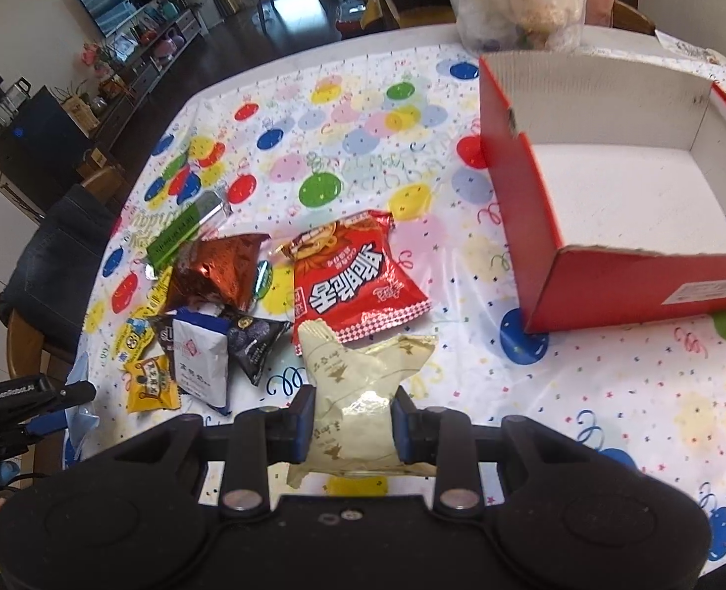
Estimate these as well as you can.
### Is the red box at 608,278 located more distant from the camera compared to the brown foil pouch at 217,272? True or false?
False

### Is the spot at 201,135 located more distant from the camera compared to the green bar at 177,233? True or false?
True

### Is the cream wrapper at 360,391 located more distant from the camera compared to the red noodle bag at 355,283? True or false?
False

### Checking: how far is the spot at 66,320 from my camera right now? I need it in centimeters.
I'd estimate 48.1 centimeters.

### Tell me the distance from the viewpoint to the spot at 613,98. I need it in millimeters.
266 millimeters.

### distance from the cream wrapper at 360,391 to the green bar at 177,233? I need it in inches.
I'd say 13.2 inches.

